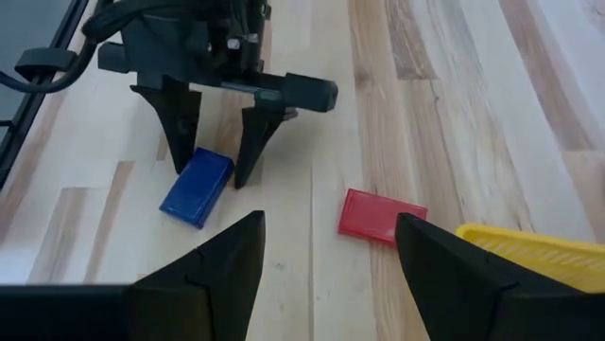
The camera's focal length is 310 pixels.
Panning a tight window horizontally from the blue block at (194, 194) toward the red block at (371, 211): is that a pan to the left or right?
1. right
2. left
1
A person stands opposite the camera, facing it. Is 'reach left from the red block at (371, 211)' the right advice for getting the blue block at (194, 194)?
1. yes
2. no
2
